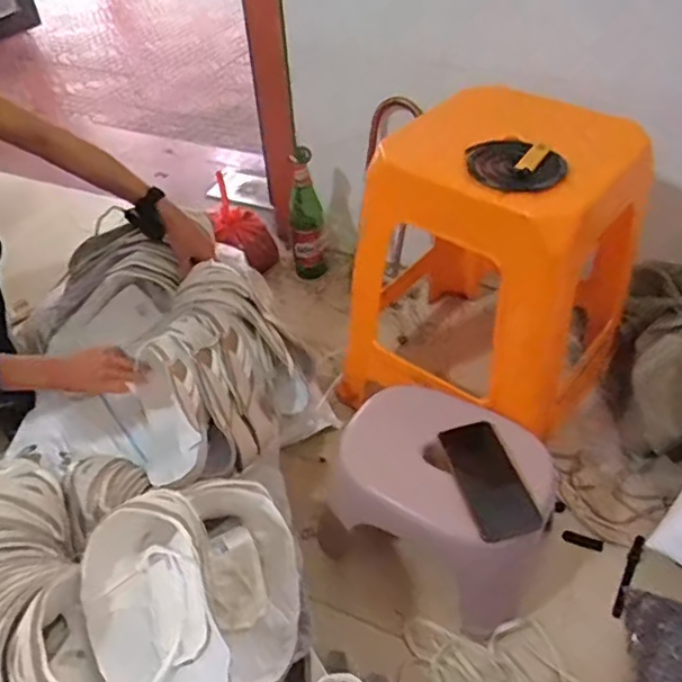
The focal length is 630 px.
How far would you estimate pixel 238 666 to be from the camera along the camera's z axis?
2.235 ft

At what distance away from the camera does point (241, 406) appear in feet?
3.107

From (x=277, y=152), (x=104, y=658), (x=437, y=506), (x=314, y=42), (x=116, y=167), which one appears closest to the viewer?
(x=104, y=658)

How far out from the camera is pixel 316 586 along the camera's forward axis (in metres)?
0.906

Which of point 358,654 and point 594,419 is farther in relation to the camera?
point 594,419

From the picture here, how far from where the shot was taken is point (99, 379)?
92.8 cm

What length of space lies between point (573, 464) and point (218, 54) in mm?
2236

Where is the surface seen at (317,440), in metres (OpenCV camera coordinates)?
(-0.040, 0.171, 1.085)

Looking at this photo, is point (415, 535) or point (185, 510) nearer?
point (185, 510)

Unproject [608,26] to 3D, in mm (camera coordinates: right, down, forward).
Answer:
(470, -553, 1108)

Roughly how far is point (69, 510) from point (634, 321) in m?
0.933

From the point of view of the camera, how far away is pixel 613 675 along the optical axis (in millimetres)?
820

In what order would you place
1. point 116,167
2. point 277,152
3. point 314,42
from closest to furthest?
1. point 116,167
2. point 314,42
3. point 277,152

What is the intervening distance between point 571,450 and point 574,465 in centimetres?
2.5

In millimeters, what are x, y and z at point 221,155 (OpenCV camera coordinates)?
(-356, -550, 1873)

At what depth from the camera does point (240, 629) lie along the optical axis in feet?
2.298

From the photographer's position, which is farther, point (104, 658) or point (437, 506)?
point (437, 506)

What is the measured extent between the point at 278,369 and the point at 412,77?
0.636 m

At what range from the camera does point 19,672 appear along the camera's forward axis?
23.78 inches

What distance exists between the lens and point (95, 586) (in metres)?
0.697

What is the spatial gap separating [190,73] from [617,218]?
2000 mm

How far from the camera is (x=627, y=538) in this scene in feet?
3.145

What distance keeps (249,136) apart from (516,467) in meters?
1.533
